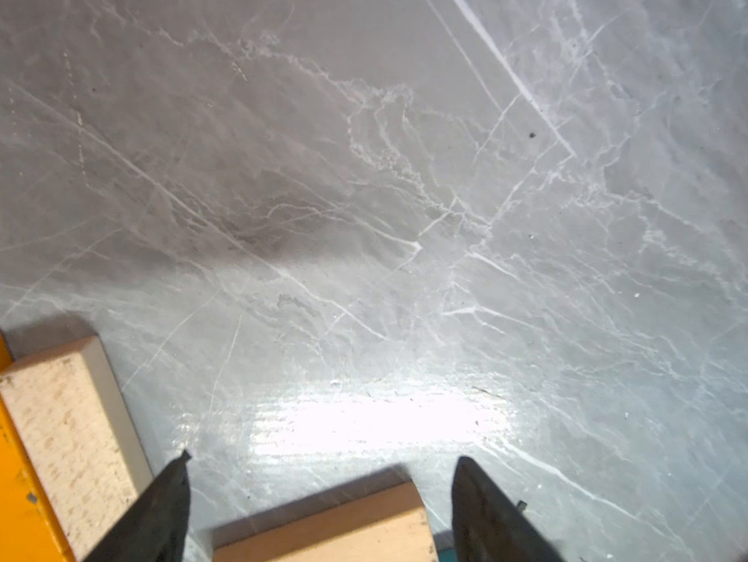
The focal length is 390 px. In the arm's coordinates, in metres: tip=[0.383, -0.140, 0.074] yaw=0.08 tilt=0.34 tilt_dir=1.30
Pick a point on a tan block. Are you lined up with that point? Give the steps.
Tan block: at (321, 543)
Going straight down, the gripper lands at: (306, 372)
Offset right in the image ≈ 0.004 m
Offset up in the image ≈ -0.062 m
Image right, in the arm's axes = (cos(yaw), sin(yaw)) = (cos(0.08), sin(0.08)) = (0.997, 0.080)
Image up, in the arm's axes = (-sin(yaw), cos(yaw)) = (-0.080, 0.997)
Move = offset right × image right + offset up × image up = 0.004 × (0.997, 0.080) + (-0.062) × (-0.080, 0.997) = (0.009, -0.061) m
Goal = tip + move = (0.383, -0.140) + (0.009, -0.061) = (0.392, -0.201) m
Length of the move = √(0.009² + (-0.061)²) = 0.062 m
Lined up (within 0.02 m)? 0.062 ≥ 0.02, so no
